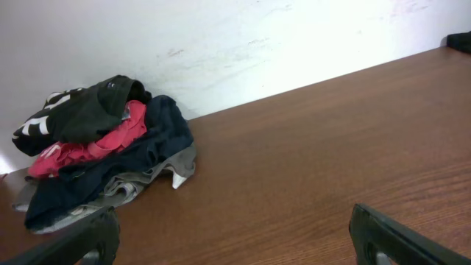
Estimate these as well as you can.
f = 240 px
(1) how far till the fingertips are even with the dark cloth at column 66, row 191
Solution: approximately 22.8 centimetres
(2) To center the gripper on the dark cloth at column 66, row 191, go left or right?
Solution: left
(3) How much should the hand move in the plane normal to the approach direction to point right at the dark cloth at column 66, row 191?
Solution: 27.2 centimetres to the left, then 18.0 centimetres down
